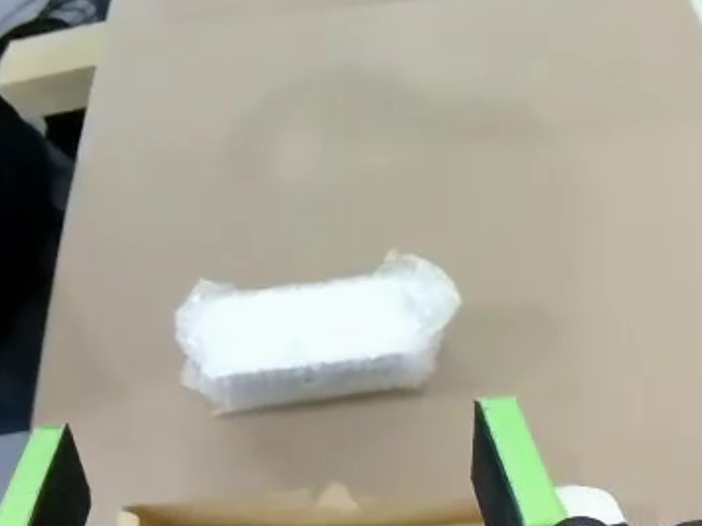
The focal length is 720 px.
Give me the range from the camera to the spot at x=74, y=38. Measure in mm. 1681 mm
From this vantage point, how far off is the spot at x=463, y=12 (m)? 0.642 m
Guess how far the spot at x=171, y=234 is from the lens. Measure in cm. 56.2 cm
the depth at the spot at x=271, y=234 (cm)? 55.2 cm
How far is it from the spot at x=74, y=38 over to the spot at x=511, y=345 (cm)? 157.2 cm
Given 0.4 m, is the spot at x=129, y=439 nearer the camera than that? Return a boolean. false
